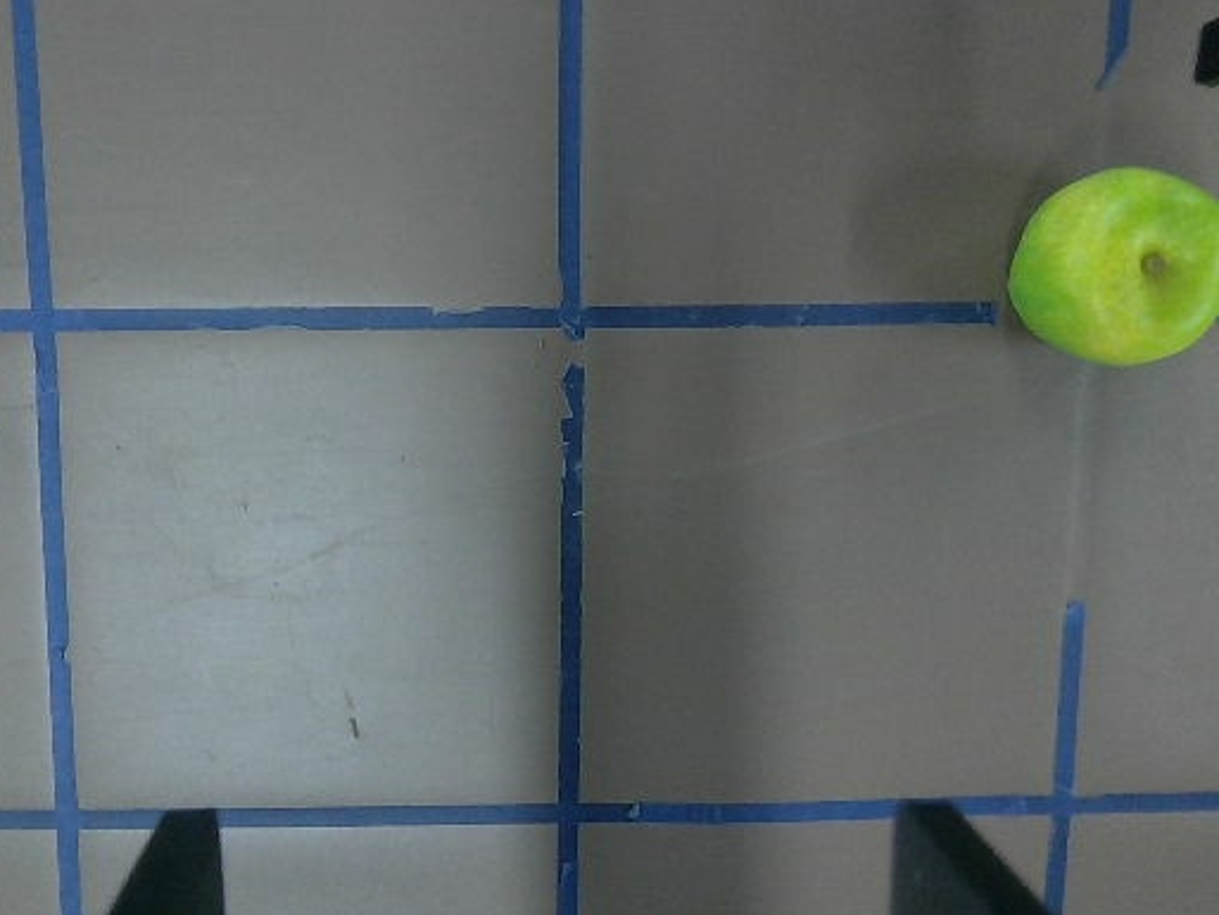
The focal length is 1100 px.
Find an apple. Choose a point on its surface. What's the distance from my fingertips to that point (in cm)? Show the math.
Where the fingertips would meet: at (550, 829), depth ≈ 16.0 cm
Apple: at (1115, 262), depth ≈ 43.6 cm
Ahead = object depth - fingertip depth = 43.6 - 16.0 = 27.6 cm
Right of the fingertips ≈ 24.5 cm
Down from the fingertips ≈ -12.6 cm
Total distance = sqrt(ahead^2 + right^2 + down^2) = sqrt(27.6^2 + 24.5^2 + (-12.6)^2) = 39.0 cm
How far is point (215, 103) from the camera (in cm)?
48.7
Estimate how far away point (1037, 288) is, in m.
0.461
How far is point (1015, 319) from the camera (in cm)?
50.4
